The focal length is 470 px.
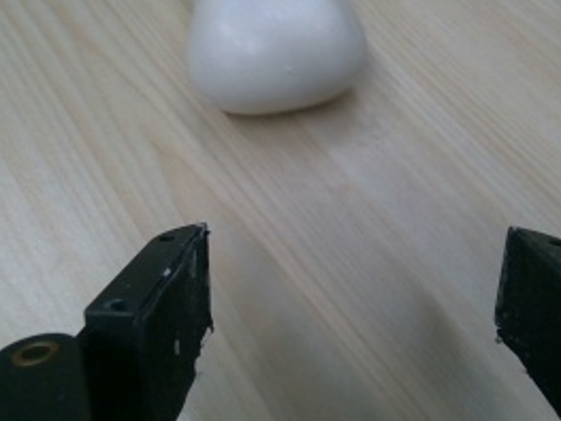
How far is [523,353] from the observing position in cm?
8.4

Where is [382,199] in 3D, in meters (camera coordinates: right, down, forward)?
(0.031, -0.003, 0.137)

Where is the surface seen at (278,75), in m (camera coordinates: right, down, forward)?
(0.000, -0.036, 0.125)

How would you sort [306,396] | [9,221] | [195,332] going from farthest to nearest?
1. [9,221]
2. [306,396]
3. [195,332]

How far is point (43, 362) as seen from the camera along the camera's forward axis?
62 mm

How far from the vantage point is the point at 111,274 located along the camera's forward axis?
13.4 cm

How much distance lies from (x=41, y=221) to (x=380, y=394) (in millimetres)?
109

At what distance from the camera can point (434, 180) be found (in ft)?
0.45

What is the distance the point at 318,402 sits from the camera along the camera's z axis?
119mm

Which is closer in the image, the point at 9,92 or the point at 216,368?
the point at 216,368

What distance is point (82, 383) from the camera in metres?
0.06

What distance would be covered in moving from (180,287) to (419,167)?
89mm

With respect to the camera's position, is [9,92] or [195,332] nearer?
[195,332]

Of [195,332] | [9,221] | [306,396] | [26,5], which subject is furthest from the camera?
[26,5]

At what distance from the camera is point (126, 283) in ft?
0.24

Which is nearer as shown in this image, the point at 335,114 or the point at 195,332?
the point at 195,332

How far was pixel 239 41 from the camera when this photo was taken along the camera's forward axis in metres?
0.12

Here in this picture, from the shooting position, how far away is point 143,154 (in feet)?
0.48

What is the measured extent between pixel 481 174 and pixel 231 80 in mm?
79

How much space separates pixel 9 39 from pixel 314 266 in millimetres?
130

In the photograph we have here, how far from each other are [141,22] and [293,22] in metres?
0.07

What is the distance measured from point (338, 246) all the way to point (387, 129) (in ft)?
0.14

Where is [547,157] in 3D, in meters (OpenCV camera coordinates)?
(0.083, -0.017, 0.139)
